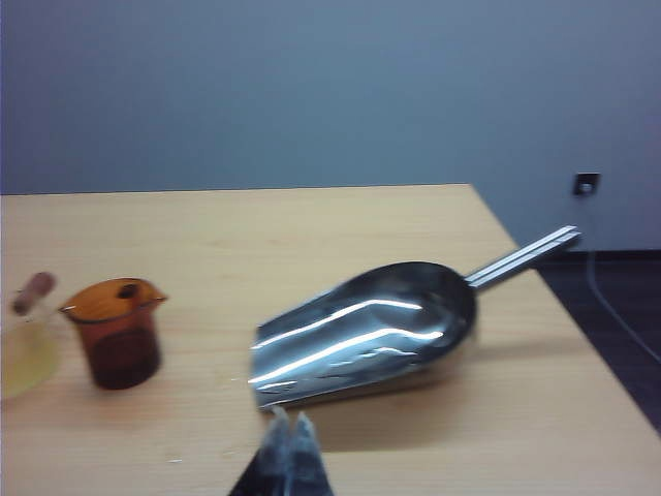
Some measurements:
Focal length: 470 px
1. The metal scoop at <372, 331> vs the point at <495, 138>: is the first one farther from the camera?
No.
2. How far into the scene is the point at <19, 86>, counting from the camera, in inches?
67.1 inches, roughly.
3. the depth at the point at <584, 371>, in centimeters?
That's 34.8 centimeters.
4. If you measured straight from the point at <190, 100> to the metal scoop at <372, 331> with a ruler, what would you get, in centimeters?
It's about 160.5 centimeters.
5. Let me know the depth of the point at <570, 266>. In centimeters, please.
It's about 203.6 centimeters away.
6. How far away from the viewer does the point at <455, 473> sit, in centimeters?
About 27.4 centimeters.
